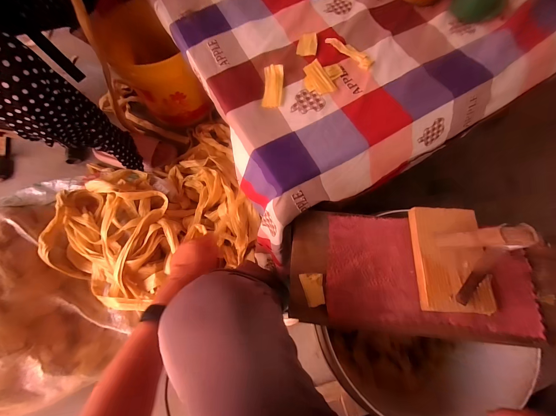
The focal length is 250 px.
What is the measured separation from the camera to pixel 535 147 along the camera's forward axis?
0.92m

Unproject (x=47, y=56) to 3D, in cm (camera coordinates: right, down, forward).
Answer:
(-62.9, -41.4, 68.4)

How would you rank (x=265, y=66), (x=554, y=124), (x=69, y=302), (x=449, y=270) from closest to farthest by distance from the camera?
(x=449, y=270) → (x=265, y=66) → (x=69, y=302) → (x=554, y=124)

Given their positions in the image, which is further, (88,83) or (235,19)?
(88,83)

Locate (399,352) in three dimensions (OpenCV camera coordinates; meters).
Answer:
(0.225, 0.268, 0.465)

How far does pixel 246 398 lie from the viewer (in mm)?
230

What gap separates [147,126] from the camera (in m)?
0.86

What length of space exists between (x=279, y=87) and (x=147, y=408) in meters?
0.45

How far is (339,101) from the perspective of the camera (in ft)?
1.16

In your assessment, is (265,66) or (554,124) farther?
(554,124)

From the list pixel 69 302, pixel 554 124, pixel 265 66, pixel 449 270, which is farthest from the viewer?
pixel 554 124

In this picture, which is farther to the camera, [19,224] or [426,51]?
[19,224]

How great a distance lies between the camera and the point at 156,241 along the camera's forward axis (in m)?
0.55

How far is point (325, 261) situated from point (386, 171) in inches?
6.57

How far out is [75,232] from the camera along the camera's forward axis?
1.839ft

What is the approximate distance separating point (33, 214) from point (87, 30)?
431mm

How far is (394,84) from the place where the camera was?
365mm

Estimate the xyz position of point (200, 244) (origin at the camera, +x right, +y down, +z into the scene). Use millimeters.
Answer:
(-139, 65, 446)

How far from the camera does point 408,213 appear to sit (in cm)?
38.4

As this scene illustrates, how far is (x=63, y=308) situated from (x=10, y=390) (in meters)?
0.15

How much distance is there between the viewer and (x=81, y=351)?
53.4 cm

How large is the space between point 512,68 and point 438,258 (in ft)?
1.05

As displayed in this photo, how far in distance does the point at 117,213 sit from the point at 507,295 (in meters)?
0.74
